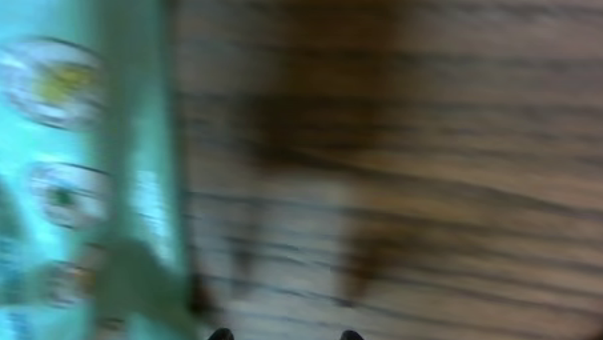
[request] please estimate depth for pixel (x=218, y=331)
Answer in a sentence.
[reply] From the look of it, pixel (x=218, y=331) is 88 millimeters from the camera.
[request] Give the depth of pixel (x=346, y=176) relative to the camera. Answer in a sentence.
[reply] The distance between the lens and pixel (x=346, y=176) is 88 millimeters.
[request] Please give distance of pixel (x=187, y=270) from pixel (x=346, y=176). Answer in a sentence.
[reply] The vector from pixel (x=187, y=270) to pixel (x=346, y=176) has a length of 43 millimeters.
[request] Pixel (x=457, y=311) and pixel (x=384, y=4): distance? Answer in a sentence.
[reply] The segment joining pixel (x=457, y=311) and pixel (x=384, y=4) has a length of 73 millimeters.
[request] What depth would a depth sensor at the camera report for pixel (x=57, y=267)? Answer in a sentence.
[reply] The photo places pixel (x=57, y=267) at a depth of 95 millimeters.
